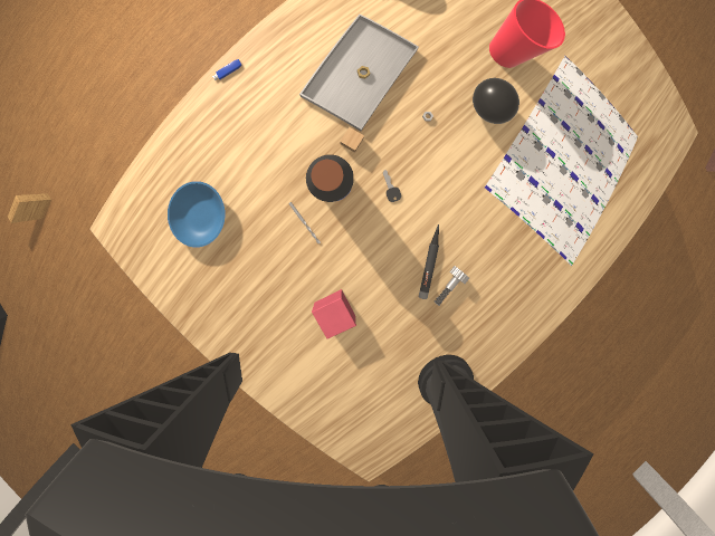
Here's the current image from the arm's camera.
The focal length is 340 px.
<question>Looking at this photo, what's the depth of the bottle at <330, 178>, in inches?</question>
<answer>11.9</answer>
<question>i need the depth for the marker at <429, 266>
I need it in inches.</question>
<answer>18.3</answer>
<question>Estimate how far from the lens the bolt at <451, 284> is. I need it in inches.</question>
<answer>18.3</answer>
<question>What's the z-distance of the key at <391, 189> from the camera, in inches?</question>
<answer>17.8</answer>
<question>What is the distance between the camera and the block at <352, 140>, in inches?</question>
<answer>16.4</answer>
